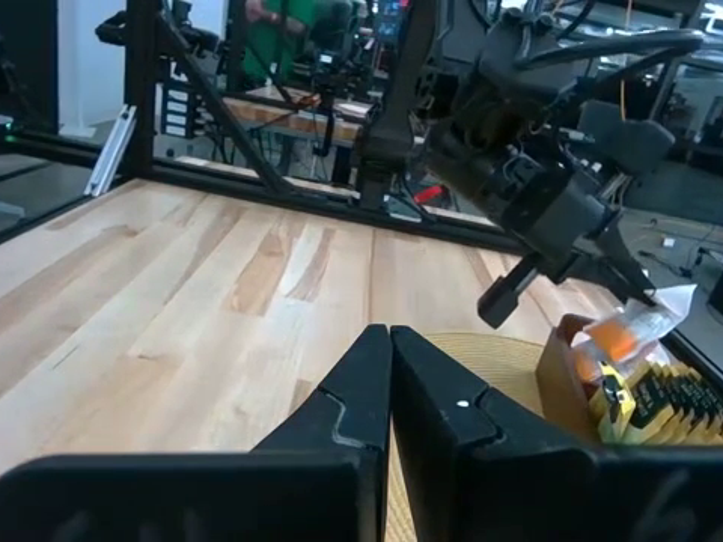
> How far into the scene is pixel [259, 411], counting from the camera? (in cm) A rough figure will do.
33 cm.
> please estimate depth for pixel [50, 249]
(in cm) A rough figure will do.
47 cm.
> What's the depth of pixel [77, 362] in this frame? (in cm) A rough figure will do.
34 cm.
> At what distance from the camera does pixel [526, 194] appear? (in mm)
357 mm.
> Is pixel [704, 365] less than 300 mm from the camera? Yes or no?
No.
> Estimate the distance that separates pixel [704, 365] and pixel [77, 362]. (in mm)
559 mm.
